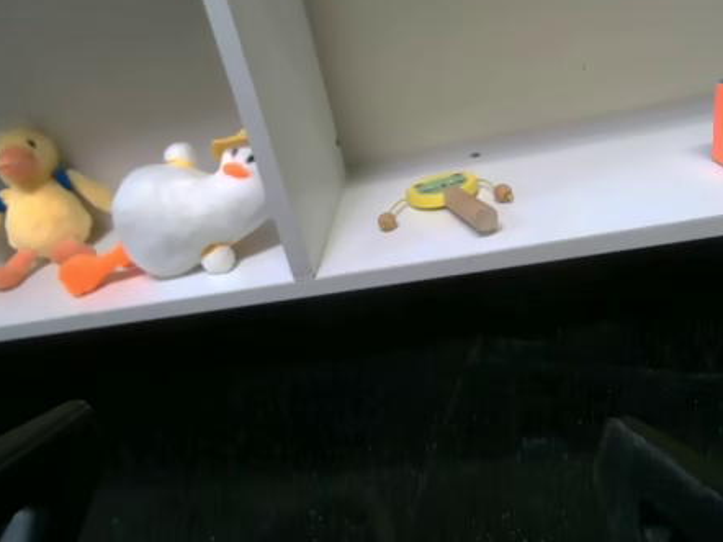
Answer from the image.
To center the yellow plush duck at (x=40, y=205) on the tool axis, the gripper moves 26.2cm left and 9.7cm down.
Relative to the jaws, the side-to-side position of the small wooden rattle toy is 5.7cm right.
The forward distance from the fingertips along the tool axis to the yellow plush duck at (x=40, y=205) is 32.0cm.
